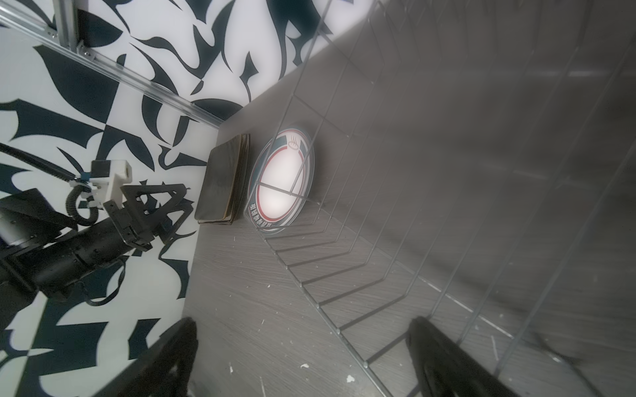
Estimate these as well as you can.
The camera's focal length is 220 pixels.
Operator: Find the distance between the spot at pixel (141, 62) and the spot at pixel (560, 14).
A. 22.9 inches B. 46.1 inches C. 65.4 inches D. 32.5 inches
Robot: D. 32.5 inches
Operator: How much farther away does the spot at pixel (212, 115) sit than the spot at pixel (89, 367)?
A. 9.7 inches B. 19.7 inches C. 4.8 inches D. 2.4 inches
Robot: A. 9.7 inches
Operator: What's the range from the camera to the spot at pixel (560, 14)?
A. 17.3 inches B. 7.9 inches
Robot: B. 7.9 inches
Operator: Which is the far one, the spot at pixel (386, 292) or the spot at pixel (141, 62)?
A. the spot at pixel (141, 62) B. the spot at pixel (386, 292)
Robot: A. the spot at pixel (141, 62)
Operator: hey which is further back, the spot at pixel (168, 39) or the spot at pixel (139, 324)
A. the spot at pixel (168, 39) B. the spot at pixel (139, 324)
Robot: B. the spot at pixel (139, 324)
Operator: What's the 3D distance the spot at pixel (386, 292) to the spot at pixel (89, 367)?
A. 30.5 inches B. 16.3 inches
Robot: A. 30.5 inches
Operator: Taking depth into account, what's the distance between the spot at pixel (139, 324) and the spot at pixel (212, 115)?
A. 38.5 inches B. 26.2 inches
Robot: B. 26.2 inches
